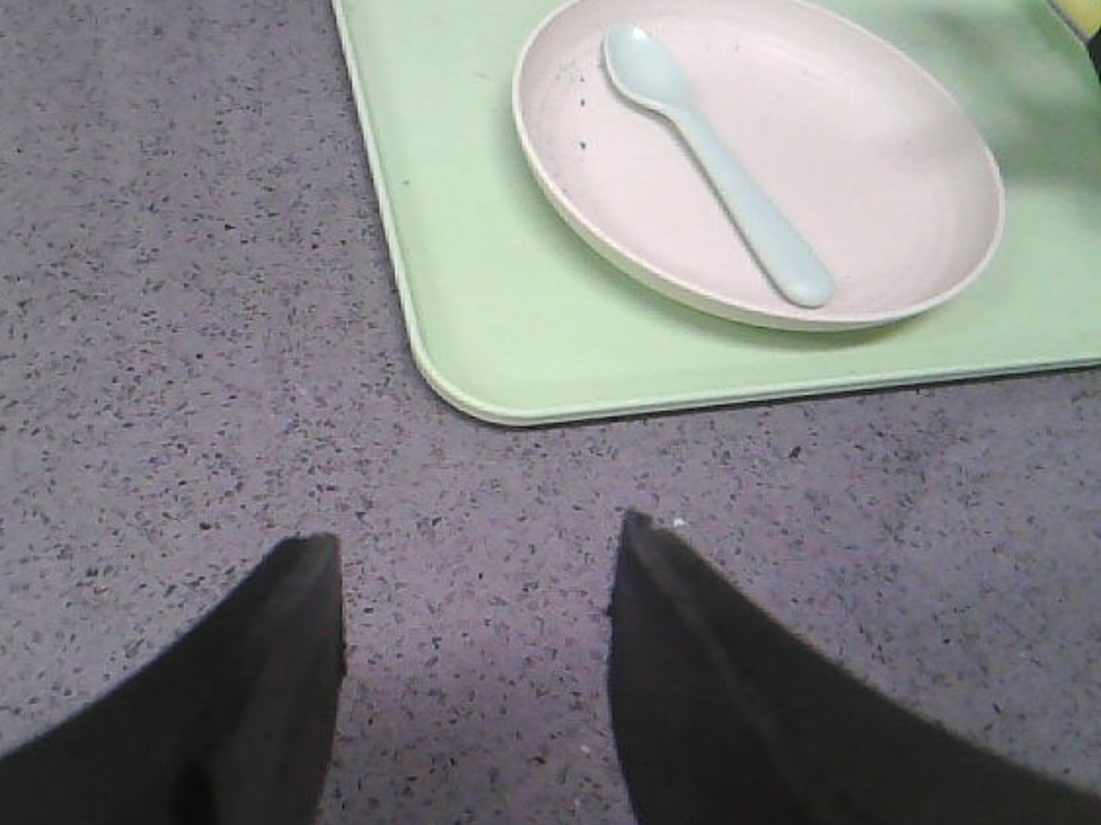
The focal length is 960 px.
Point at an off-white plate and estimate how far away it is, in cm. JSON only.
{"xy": [869, 155], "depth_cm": 41.5}
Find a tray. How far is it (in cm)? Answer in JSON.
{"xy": [528, 331], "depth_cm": 33.6}
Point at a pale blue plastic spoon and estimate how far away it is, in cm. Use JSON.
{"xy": [642, 67], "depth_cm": 41.5}
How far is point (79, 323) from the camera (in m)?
0.312
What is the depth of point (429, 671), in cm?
26.4
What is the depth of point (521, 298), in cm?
34.5
